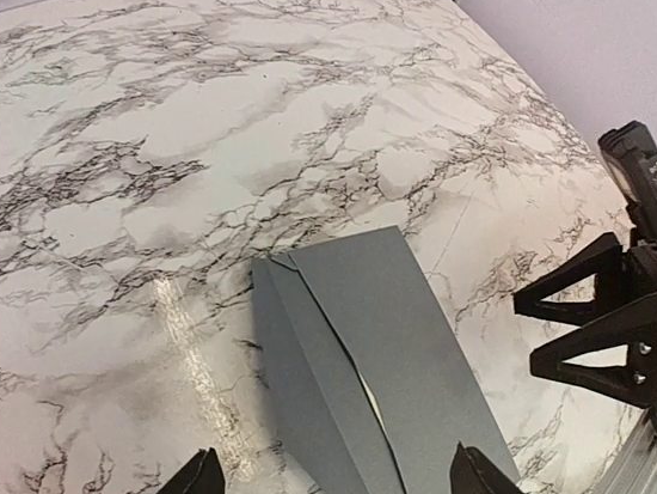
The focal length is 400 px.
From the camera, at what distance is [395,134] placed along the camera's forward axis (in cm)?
37.1

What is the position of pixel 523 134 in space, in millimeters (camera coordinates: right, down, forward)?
(249, -145, 462)

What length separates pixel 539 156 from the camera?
451 mm

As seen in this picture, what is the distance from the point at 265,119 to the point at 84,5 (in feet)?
0.917

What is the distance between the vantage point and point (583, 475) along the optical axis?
0.255 metres

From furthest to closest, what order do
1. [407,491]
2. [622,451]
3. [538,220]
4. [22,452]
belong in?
[538,220], [622,451], [407,491], [22,452]

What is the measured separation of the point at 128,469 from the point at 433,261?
0.257m

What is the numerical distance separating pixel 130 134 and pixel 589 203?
1.691 ft

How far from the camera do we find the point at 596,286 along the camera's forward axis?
215 millimetres

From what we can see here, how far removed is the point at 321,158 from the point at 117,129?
0.551ft

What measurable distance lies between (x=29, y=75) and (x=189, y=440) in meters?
0.340

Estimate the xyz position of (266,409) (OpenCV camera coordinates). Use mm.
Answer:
(-36, 94, 219)

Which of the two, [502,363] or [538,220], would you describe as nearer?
[502,363]

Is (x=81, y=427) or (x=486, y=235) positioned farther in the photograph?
(x=486, y=235)

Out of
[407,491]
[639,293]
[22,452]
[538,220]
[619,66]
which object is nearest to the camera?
[22,452]

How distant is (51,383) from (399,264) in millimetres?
246

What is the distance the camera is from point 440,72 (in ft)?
1.528

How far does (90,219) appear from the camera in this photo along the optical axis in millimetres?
239

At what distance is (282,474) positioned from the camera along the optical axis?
0.202m

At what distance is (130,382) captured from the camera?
0.201 metres

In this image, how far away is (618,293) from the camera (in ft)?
0.697

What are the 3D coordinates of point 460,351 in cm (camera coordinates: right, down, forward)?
(9.6, 7.5, 27.5)

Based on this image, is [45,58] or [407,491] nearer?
[407,491]
